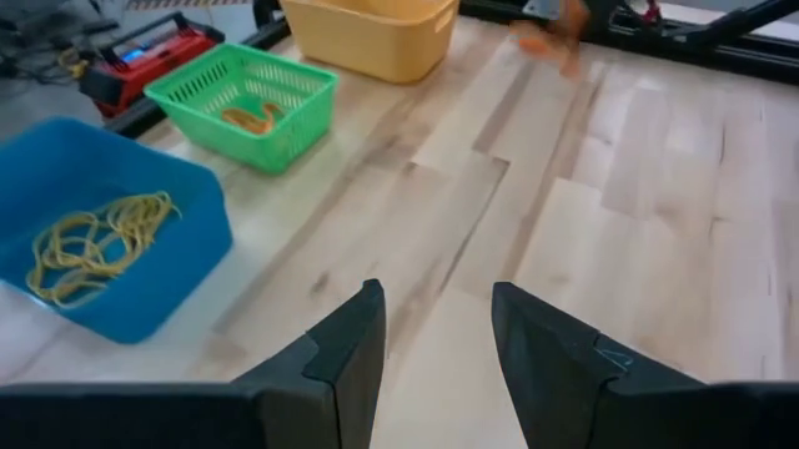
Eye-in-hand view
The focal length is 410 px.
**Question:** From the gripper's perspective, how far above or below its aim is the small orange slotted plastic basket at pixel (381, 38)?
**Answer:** Move 10.0 centimetres up.

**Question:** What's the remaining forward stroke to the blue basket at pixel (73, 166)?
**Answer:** That'd be 25.2 centimetres.

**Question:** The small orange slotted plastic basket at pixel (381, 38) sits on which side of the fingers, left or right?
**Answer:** Left!

